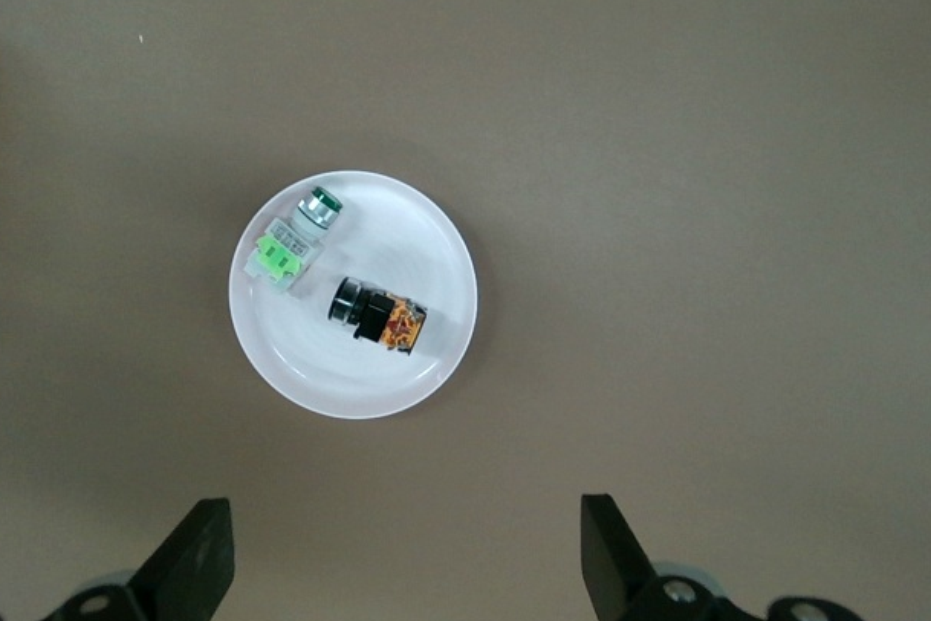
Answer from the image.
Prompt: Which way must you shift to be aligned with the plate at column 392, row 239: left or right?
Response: left

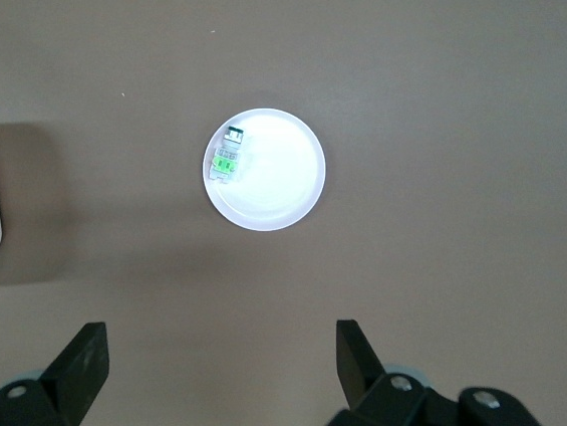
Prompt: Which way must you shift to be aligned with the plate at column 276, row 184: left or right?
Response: right

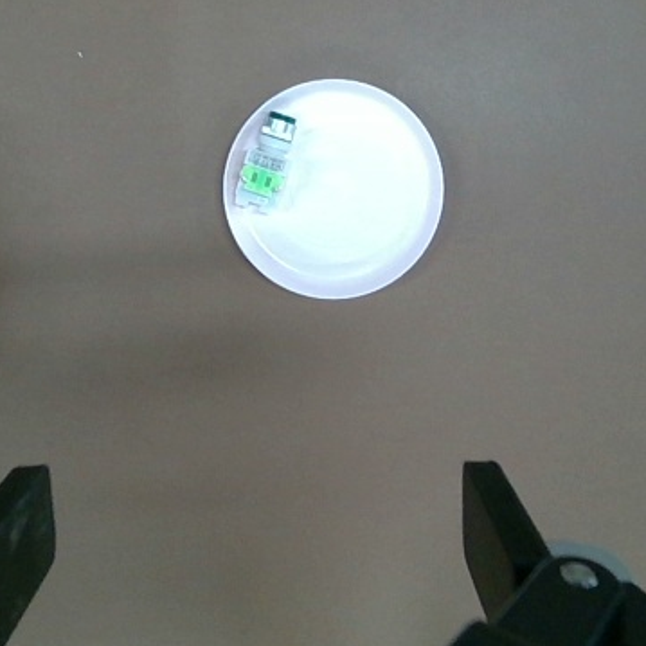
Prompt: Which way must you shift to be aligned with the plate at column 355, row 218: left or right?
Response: right

